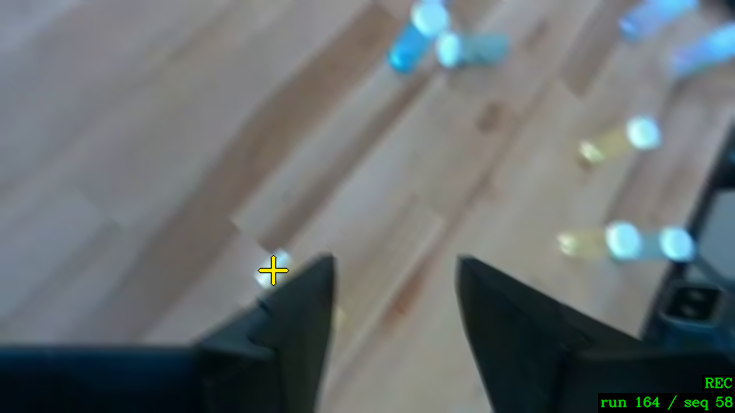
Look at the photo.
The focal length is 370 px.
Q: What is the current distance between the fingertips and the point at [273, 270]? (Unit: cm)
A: 19.0
